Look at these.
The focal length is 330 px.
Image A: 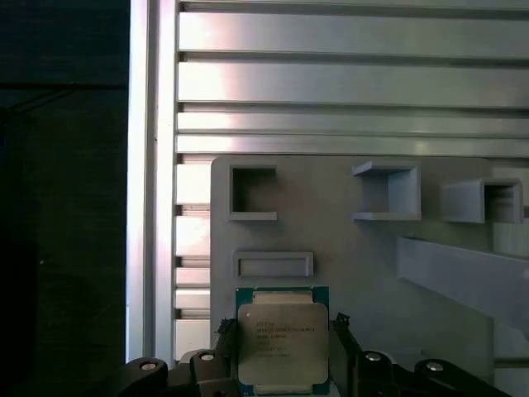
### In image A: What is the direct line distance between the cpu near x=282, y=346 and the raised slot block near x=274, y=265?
~3 inches

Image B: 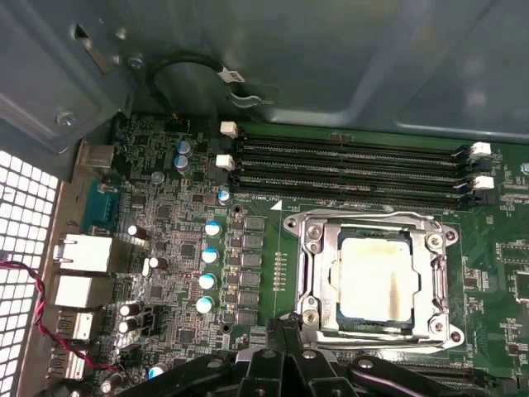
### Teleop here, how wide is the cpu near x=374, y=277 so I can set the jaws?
~2 inches

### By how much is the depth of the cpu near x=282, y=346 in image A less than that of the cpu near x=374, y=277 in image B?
1 inch

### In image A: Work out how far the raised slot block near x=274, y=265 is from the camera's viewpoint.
~9 inches

